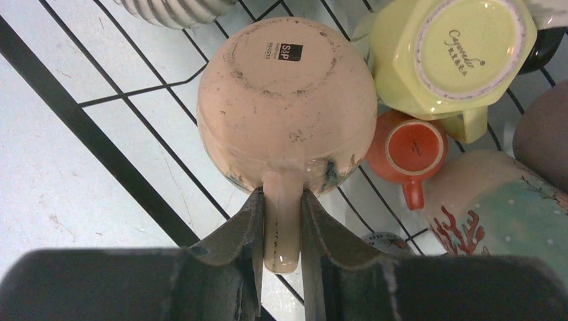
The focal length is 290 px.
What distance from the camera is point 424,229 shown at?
0.300 meters

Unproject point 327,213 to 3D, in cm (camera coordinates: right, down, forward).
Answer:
(1.5, 1.9, 10.6)

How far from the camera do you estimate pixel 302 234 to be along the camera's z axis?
0.406 ft

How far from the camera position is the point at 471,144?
0.827 ft

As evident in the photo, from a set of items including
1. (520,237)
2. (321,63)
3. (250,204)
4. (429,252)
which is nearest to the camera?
(250,204)

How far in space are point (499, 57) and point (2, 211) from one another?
0.497 m

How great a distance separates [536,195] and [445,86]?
4.28 inches

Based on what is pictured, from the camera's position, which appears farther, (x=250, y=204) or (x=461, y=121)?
(x=461, y=121)

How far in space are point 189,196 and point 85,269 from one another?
29.6cm

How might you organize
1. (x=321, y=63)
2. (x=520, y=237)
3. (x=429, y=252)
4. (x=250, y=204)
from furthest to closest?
1. (x=429, y=252)
2. (x=520, y=237)
3. (x=321, y=63)
4. (x=250, y=204)

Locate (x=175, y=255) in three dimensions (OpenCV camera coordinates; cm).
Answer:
(-1.6, 1.4, 4.1)

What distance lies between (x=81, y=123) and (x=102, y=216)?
238 mm

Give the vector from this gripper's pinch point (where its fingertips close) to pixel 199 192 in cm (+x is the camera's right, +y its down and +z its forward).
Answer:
(-9.3, 1.7, 16.3)

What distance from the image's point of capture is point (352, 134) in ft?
0.441

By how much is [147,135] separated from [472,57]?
0.284m

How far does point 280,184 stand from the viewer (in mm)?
129

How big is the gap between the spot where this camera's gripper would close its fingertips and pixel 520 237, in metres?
0.140

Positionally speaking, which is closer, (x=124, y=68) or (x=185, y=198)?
(x=124, y=68)

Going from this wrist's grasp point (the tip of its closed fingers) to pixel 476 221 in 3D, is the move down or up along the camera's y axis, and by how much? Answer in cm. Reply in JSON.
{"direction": "down", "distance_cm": 2.4}

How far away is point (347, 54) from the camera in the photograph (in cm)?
14.1

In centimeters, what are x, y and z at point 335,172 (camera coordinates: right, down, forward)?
(2.4, 0.6, 14.1)

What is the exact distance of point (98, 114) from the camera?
29.4 cm

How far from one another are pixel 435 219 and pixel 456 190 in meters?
0.030

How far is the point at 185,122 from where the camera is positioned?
0.289 m

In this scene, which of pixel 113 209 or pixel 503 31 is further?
pixel 113 209

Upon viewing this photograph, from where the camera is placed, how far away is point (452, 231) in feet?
0.686

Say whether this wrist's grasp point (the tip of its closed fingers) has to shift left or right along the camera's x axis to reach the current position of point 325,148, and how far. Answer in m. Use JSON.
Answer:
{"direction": "right", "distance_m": 0.019}
